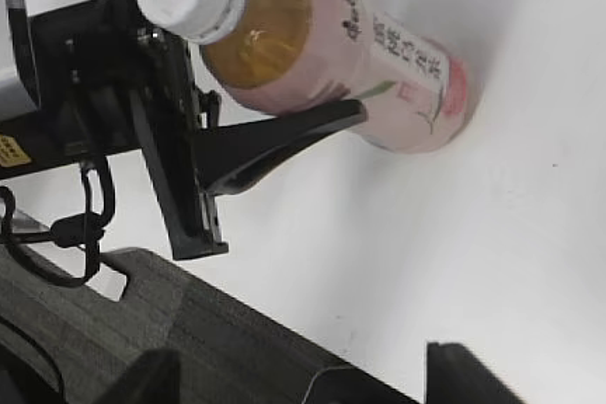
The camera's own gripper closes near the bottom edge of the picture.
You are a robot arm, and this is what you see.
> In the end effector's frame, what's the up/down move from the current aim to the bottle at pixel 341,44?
Up by 3.4 centimetres
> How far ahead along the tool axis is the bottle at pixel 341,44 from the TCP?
19.6 centimetres
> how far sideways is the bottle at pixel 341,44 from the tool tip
Right by 2.0 centimetres
